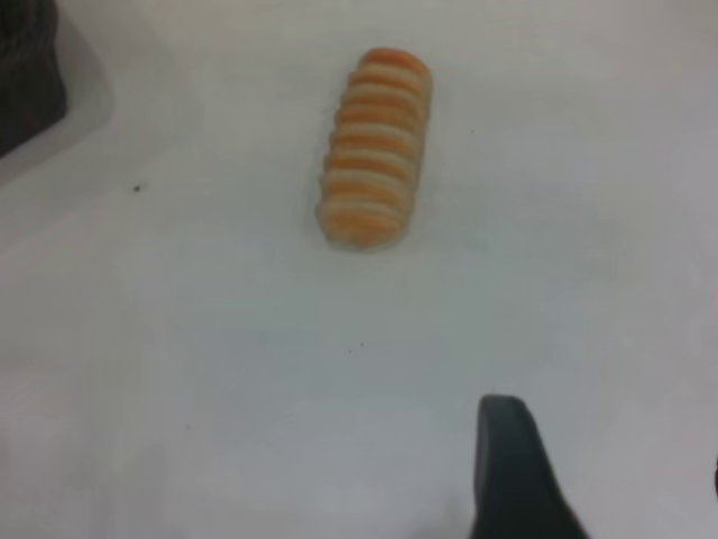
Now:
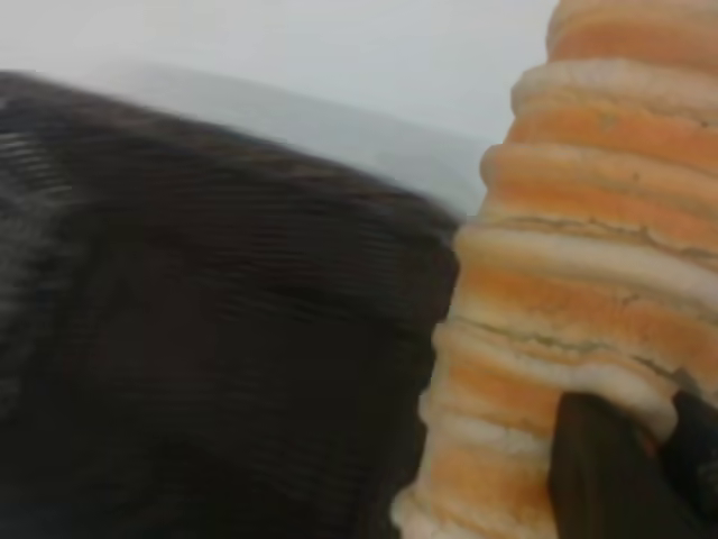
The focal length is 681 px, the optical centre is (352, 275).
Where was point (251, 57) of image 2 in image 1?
out of view
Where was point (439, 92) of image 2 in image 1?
out of view
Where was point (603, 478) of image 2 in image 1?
on the gripper
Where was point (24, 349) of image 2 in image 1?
out of view
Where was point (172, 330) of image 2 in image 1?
out of view
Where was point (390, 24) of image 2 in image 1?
out of view
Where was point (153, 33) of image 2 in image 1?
out of view
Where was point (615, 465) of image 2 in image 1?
on the gripper
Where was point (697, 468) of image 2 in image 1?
on the gripper
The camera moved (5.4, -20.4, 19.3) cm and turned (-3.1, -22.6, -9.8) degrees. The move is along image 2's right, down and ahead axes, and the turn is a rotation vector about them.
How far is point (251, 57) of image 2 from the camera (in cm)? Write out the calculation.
In image 1: out of view, so can't triangulate
Depth by eye: about 40.3 cm
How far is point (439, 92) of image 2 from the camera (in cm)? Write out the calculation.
In image 1: out of view, so can't triangulate
Depth by eye: about 35.9 cm
